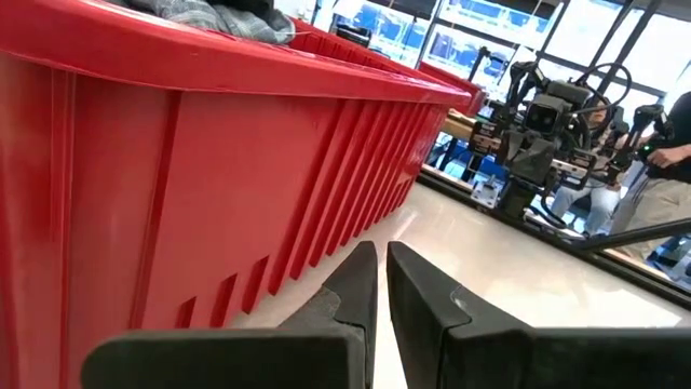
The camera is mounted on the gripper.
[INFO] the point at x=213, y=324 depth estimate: 226 mm
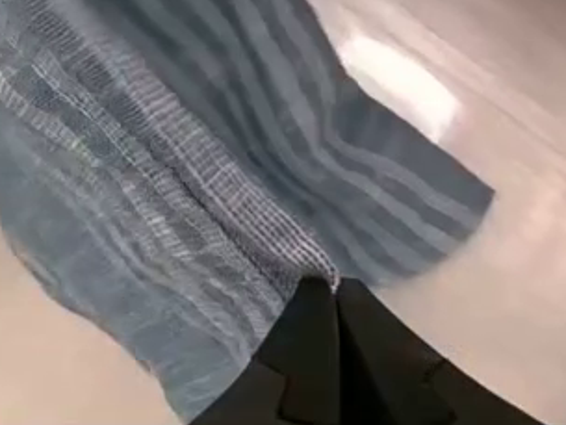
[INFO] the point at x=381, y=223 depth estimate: 306 mm
